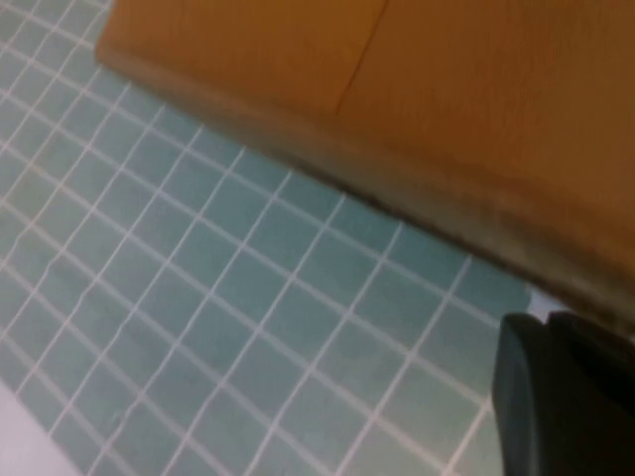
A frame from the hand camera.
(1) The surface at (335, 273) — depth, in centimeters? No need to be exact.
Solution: 39 cm
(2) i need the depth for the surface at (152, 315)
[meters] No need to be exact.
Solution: 0.43 m
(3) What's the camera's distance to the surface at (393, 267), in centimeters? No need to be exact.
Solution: 38 cm
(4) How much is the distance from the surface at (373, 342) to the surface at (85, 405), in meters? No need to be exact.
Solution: 0.21 m
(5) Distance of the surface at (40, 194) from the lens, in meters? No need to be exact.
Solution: 0.52 m
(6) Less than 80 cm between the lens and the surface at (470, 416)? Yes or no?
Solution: yes
